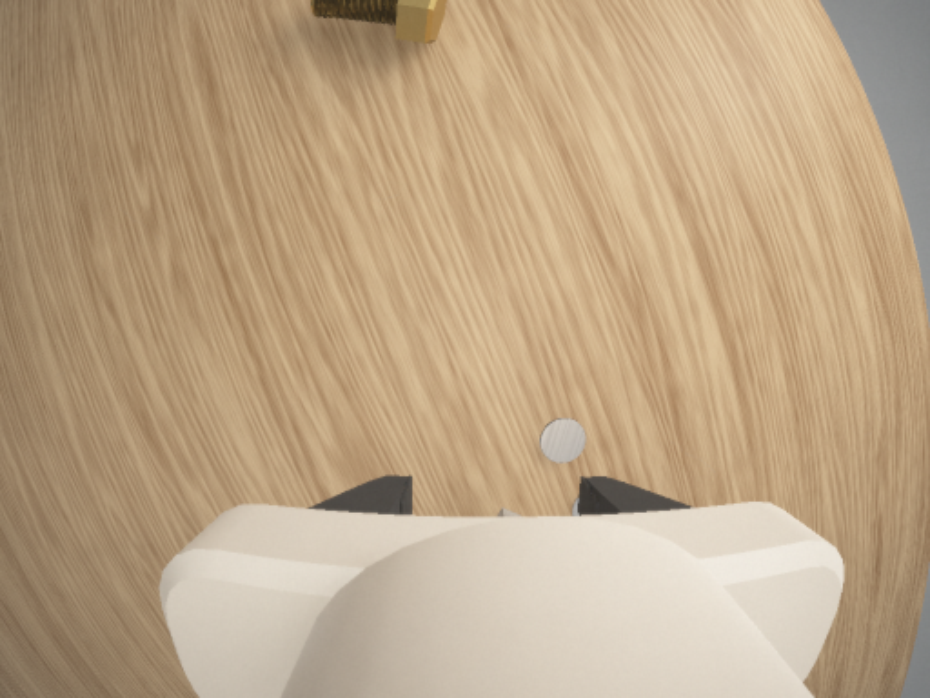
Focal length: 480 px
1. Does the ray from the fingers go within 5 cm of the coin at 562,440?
yep
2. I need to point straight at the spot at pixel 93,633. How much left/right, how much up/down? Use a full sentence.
Lining the jaws up with the spot at pixel 93,633 requires a translation of 28.1 cm left and 16.8 cm down.
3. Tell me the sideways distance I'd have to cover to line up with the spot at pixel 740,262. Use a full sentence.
The sideways correction needed to align the end effector with the spot at pixel 740,262 is 12.4 cm right.
